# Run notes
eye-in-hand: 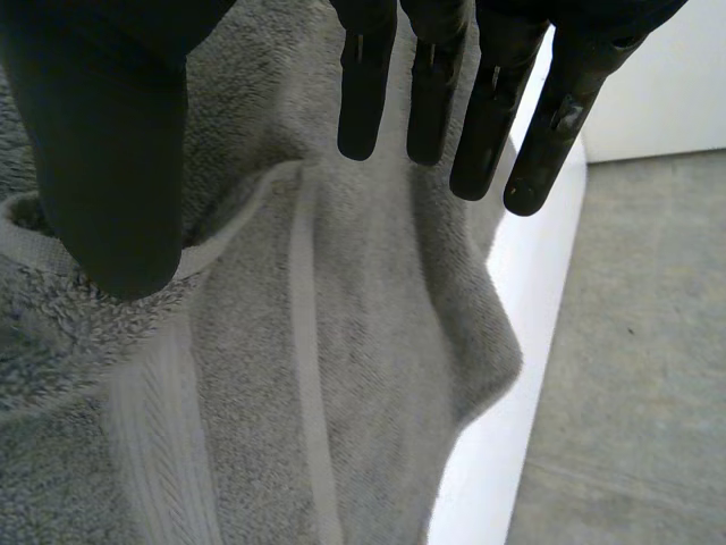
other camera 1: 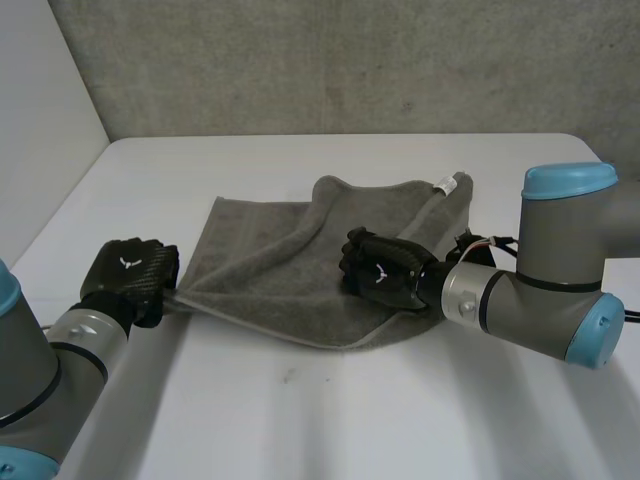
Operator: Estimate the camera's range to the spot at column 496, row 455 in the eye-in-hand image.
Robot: 502 mm
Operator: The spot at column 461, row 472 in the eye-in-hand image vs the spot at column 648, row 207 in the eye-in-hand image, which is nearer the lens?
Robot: the spot at column 461, row 472 in the eye-in-hand image
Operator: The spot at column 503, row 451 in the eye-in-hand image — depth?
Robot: 517 mm
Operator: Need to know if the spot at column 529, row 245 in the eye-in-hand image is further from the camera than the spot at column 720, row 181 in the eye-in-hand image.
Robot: no
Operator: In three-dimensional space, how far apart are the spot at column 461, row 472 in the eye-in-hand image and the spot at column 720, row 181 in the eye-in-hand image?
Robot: 632 mm
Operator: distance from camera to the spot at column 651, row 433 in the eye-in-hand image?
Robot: 524 mm
